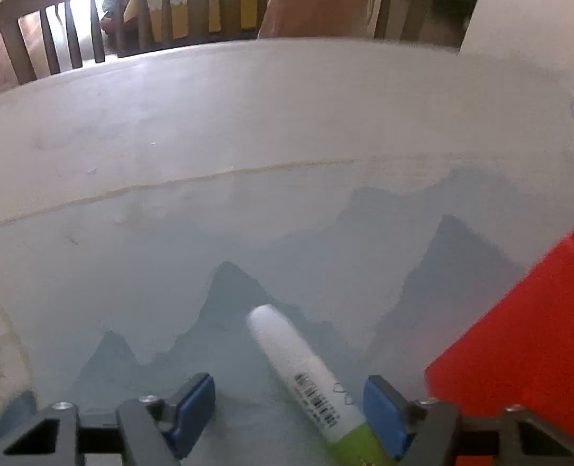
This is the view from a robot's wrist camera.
- the surface at (x=544, y=30) distance from lens: 0.60m
- range to the surface at (x=554, y=313): 0.08m
- 3D distance between the surface at (x=499, y=434) and the table at (x=248, y=106): 0.26m
